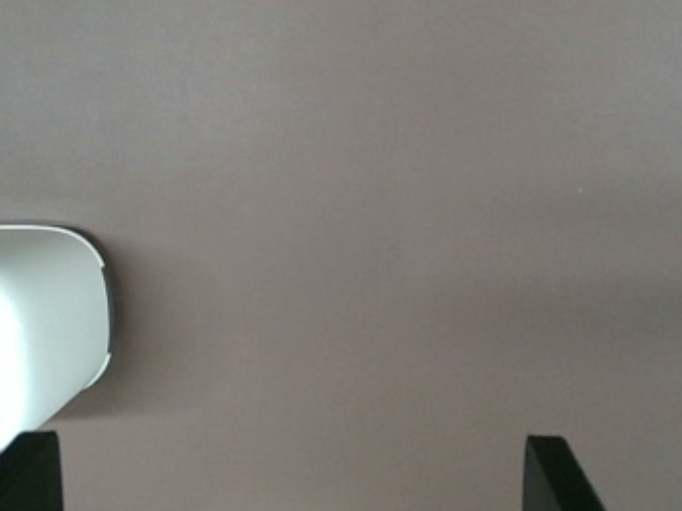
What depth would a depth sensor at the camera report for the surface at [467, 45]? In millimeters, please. About 600 mm
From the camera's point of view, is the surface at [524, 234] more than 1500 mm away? No
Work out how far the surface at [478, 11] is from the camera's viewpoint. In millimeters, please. About 595 mm
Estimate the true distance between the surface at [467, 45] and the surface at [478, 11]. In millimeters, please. About 28 mm
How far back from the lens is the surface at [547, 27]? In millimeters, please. About 596 mm
